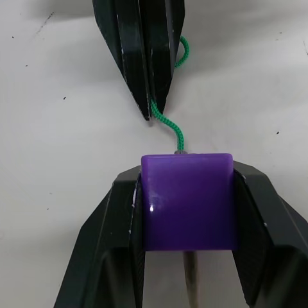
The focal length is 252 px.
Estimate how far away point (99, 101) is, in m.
0.117
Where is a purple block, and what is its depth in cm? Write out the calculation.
Location: (187, 201)
Edges: (186, 154), (189, 250)
Apparent span = sqrt((189 - 186)^2 + (250 - 154)^2) = 96 px
Actual span ≈ 3.0 cm
Depth = focal length * actual span / apparent span = 252 * 3.0 / 96 = 7.9 cm
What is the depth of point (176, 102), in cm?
11.3
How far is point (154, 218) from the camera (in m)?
0.076
